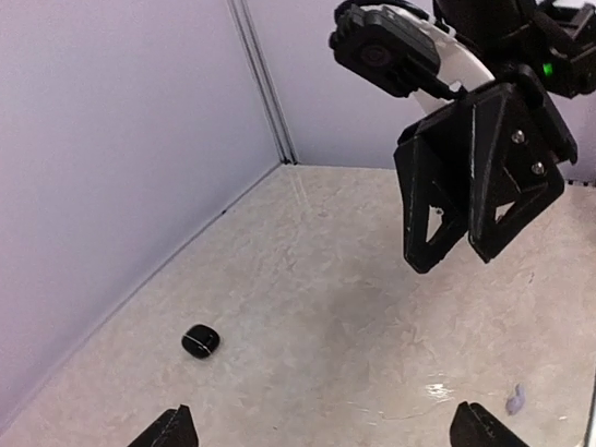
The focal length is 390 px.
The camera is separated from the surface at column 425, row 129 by 20.7 cm.
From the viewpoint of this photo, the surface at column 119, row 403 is 45.0 cm away.
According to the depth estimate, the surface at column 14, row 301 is 51.1 cm from the camera.
